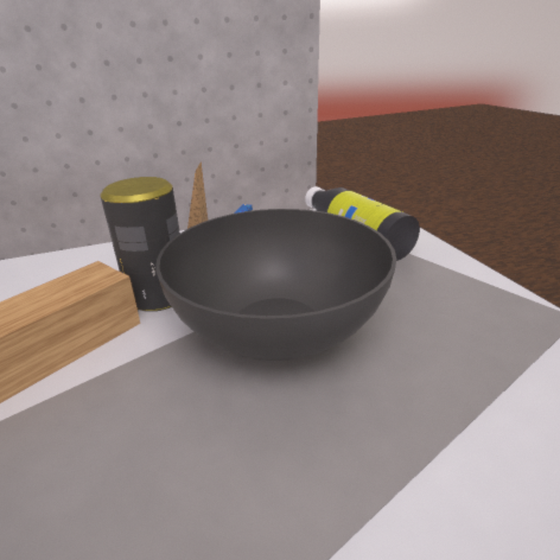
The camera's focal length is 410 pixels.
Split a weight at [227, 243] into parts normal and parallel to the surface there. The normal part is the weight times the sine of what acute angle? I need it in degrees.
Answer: 20
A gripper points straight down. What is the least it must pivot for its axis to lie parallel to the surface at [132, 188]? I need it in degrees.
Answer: 90
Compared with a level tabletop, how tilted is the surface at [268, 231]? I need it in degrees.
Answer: 71
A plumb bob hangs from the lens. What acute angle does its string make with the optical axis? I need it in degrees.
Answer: 60
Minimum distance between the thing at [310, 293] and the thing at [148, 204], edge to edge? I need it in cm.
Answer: 0.8
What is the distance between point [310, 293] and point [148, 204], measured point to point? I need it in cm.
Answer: 17.7
